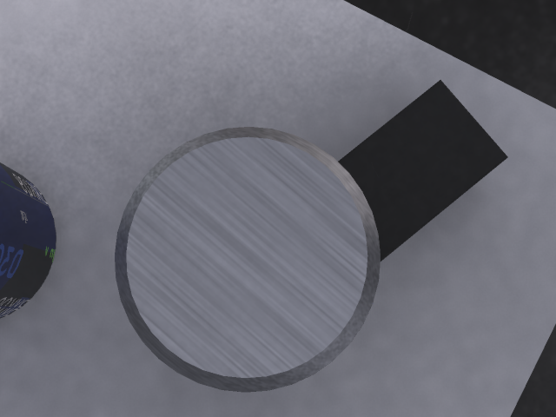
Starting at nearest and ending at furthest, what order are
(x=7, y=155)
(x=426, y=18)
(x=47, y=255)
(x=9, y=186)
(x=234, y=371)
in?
1. (x=234, y=371)
2. (x=9, y=186)
3. (x=47, y=255)
4. (x=7, y=155)
5. (x=426, y=18)

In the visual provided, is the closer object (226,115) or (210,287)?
(210,287)

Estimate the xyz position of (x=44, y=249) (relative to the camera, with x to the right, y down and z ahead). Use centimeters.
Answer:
(-9.1, 1.6, 30.7)

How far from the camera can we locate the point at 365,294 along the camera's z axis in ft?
0.702

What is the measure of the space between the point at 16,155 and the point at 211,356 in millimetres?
165

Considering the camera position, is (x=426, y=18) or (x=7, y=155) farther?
(x=426, y=18)

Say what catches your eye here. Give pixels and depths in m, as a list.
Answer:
- can [247,259]: 0.215 m

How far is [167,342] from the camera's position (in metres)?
0.211

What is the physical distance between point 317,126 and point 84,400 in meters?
0.147

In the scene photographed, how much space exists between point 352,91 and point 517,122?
71 millimetres

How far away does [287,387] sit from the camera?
31.7cm

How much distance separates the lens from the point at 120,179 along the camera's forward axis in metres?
0.330

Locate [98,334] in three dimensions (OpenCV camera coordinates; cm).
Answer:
(-7.3, 5.1, 32.0)

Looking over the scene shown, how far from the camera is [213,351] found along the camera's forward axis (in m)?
0.211

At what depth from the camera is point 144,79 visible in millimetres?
337

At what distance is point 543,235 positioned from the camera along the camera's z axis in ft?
1.069

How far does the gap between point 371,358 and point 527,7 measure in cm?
30.0

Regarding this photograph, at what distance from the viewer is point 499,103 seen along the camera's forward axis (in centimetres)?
33.4
